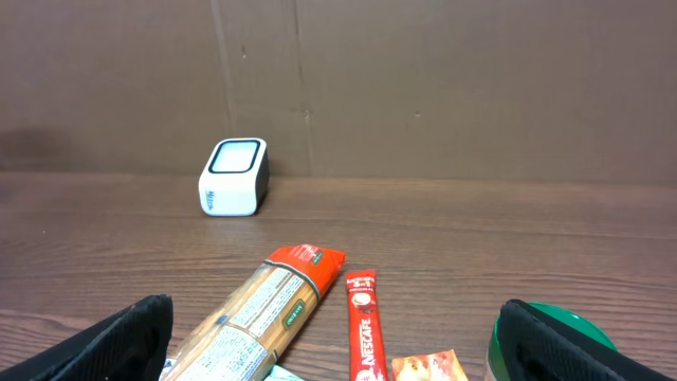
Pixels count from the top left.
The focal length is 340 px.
Between the white barcode scanner near <234, 176> and the red Nescafe stick near <364, 328>, the nearer to the camera turns out to be the red Nescafe stick.
Out of the long pasta packet near <260, 315> and the surface at <329, 271>, the one further from the camera is the surface at <329, 271>.
The real-world distance between the white barcode scanner near <234, 176> and the long pasta packet near <260, 315> is approximately 0.273 m.
The front-to-back separation from the surface at <568, 197> back to the surface at <190, 139> is 0.157 m.
For the surface at <350, 309> versus the surface at <583, 36>, the deeper object is the surface at <583, 36>.
In this image, the depth of the surface at <464, 144> is roughly 0.579 m.
